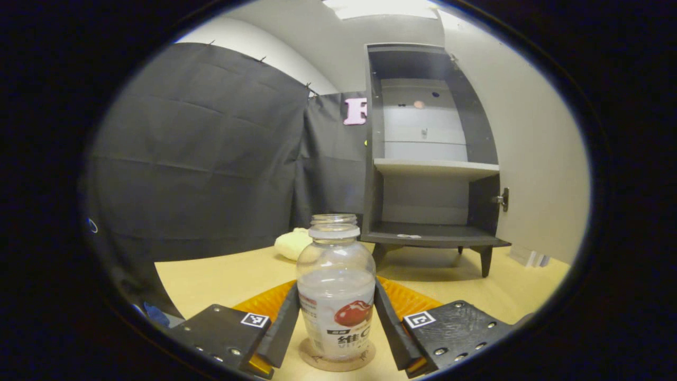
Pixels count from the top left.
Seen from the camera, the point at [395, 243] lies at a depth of 36 cm.
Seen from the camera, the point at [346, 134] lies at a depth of 105 cm.
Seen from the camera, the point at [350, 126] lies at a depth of 105 cm.
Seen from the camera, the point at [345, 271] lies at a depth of 11 cm.
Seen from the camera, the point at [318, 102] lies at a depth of 114 cm.
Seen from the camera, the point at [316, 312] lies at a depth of 10 cm.
